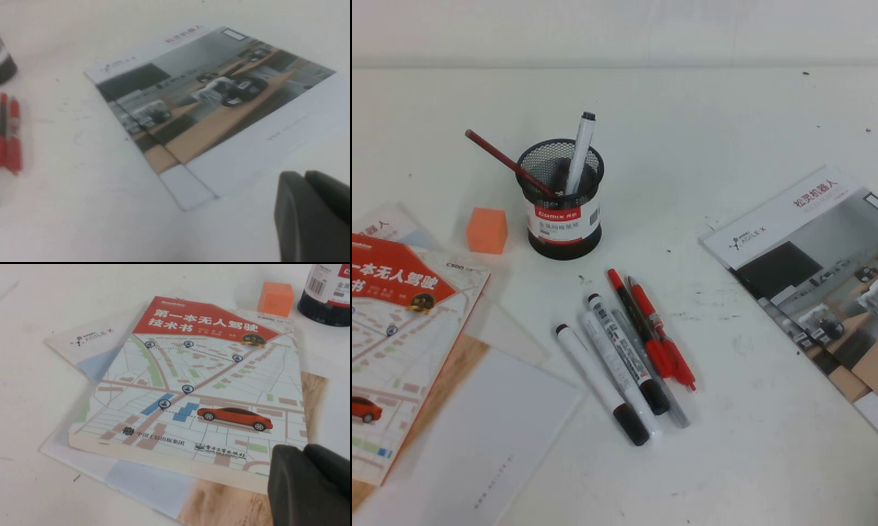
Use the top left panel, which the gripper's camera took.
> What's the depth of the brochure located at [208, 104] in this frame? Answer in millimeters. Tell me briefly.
The camera is separated from the brochure located at [208, 104] by 368 millimeters.
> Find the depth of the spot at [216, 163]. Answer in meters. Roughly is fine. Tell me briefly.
From the viewpoint of this photo, the spot at [216, 163] is 0.30 meters away.
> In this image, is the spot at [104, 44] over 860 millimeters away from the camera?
No.
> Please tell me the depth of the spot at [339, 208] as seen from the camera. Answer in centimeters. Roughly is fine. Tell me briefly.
The distance between the lens and the spot at [339, 208] is 9 centimeters.
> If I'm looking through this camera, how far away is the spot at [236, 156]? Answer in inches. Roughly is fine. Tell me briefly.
The spot at [236, 156] lies at roughly 12 inches from the camera.
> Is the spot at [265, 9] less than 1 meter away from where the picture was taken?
Yes.
